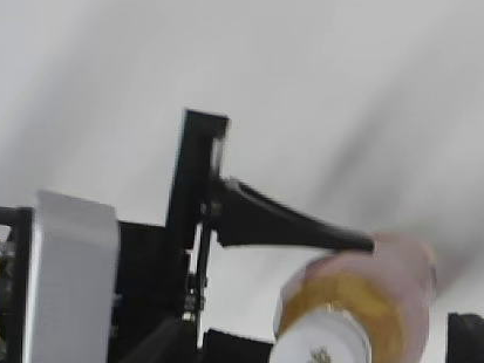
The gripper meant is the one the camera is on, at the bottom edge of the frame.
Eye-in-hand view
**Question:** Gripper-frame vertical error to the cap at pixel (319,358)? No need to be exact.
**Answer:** 4 cm down

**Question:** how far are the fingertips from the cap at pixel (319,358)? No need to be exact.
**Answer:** Roughly 7 cm

